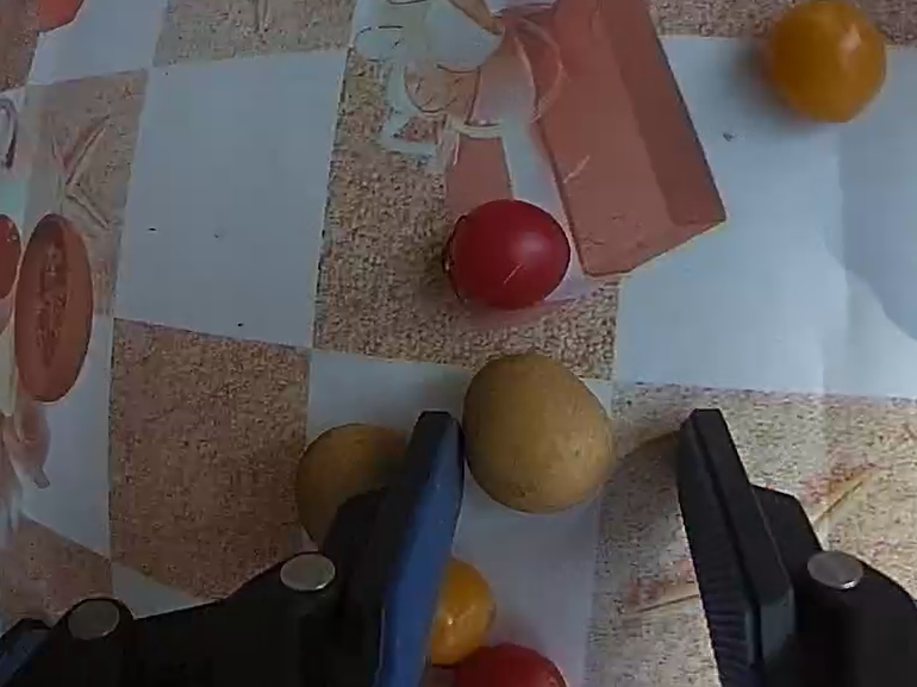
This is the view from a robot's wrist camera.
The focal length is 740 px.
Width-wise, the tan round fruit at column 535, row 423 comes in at two centimetres.
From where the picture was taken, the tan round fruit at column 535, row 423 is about eleven centimetres away.
